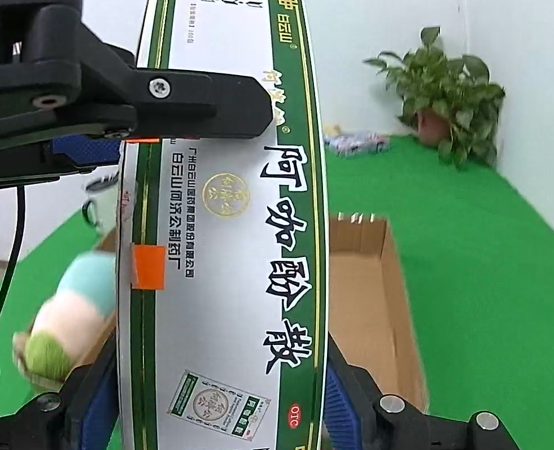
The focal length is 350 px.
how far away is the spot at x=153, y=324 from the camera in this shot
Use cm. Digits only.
9.3

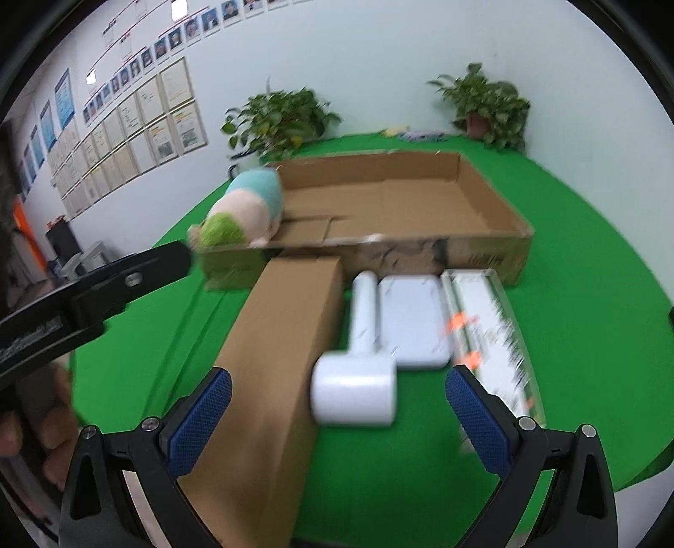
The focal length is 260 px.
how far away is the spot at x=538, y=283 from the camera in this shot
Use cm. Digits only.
28.9

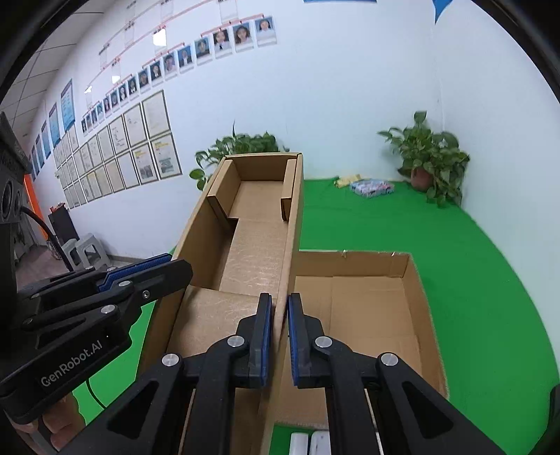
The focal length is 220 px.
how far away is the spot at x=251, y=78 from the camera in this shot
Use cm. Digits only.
92.1

